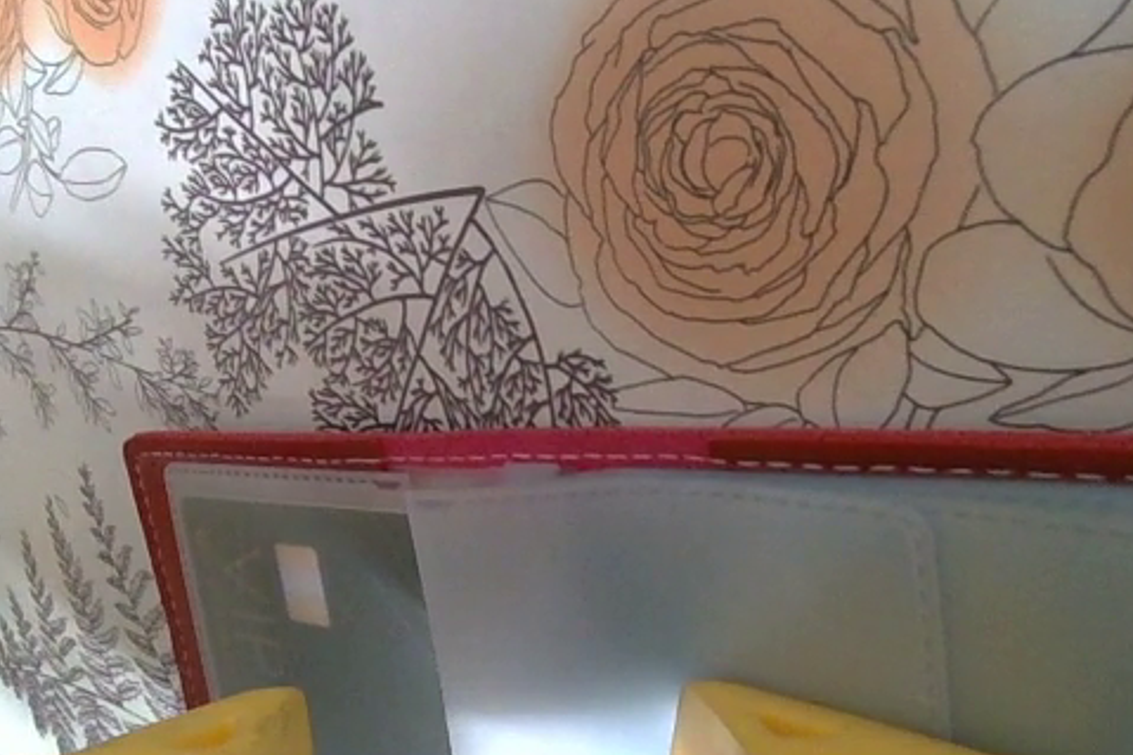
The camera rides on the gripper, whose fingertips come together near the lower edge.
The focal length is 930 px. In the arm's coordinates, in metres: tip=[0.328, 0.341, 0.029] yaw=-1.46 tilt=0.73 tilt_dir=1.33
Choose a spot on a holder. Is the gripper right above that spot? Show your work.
Holder: pixel (672, 450)
Going straight down, the gripper lands at: (566, 678)
Error right in the image ≈ 0.011 m
Error up in the image ≈ 0.028 m
Image right, in the arm's axes = (cos(yaw), sin(yaw)) = (cos(-1.46), sin(-1.46)) = (0.111, -0.994)
Image up, in the arm's axes = (-sin(yaw), cos(yaw)) = (0.994, 0.111)
Move = error right · image right + error up · image up = 0.011 · (0.111, -0.994) + 0.028 · (0.994, 0.111) = (0.029, -0.008) m
Goal = tip + move = (0.328, 0.341) + (0.029, -0.008) = (0.357, 0.333) m
Length of the move = √(0.029² + (-0.008)²) = 0.030 m
Lined up (within 0.02 m)? 0.030 ≥ 0.02, so no
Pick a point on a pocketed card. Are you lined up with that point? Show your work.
Pocketed card: pixel (259, 635)
Going straight down, the gripper lands at: (566, 678)
Error right in the image ≈ -0.055 m
Error up in the image ≈ -0.012 m (as if seen from straight overhead; perspective puts the point's pixel above the landing spot)
Image right, in the arm's axes = (cos(yaw), sin(yaw)) = (cos(-1.46), sin(-1.46)) = (0.111, -0.994)
Image up, in the arm's axes = (-sin(yaw), cos(yaw)) = (0.994, 0.111)
Move = error right · image right + error up · image up = -0.055 · (0.111, -0.994) + (-0.012) · (0.994, 0.111) = (-0.018, 0.053) m
Goal = tip + move = (0.328, 0.341) + (-0.018, 0.053) = (0.310, 0.394) m
Length of the move = √((-0.018)² + 0.053²) = 0.056 m
Lined up (within 0.02 m)? 0.056 ≥ 0.02, so no
